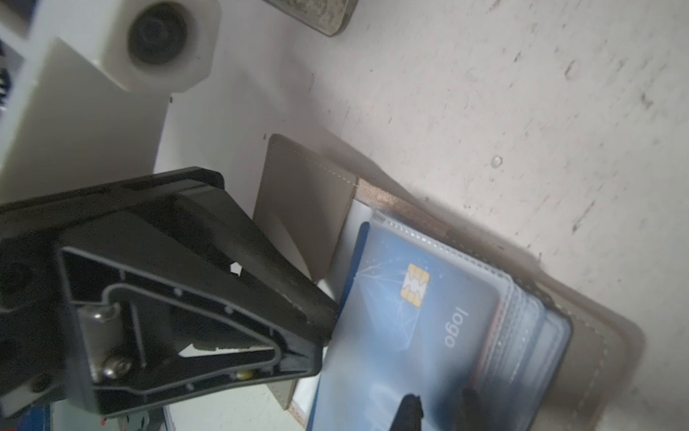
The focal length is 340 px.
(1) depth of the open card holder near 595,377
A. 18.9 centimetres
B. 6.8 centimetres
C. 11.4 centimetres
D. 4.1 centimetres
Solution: B
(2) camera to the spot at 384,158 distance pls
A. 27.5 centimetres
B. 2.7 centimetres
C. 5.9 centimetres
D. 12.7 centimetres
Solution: D
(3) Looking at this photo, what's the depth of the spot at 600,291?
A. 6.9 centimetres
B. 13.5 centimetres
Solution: A
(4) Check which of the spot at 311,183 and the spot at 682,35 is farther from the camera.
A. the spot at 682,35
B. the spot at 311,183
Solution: B
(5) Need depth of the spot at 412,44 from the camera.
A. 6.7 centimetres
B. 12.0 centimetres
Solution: B
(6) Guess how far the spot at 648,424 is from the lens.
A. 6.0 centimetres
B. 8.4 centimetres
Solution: A
